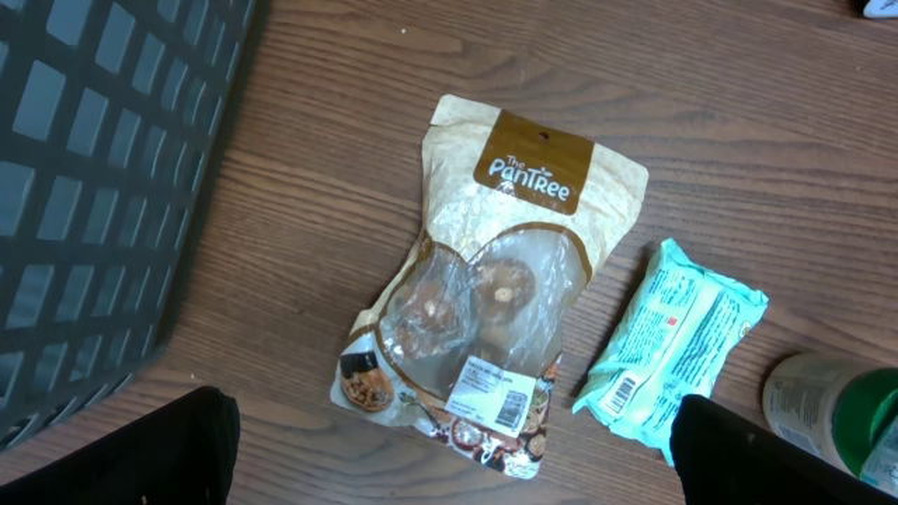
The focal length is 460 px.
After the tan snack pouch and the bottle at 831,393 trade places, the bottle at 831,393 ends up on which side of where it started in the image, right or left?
left
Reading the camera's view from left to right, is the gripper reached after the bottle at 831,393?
no
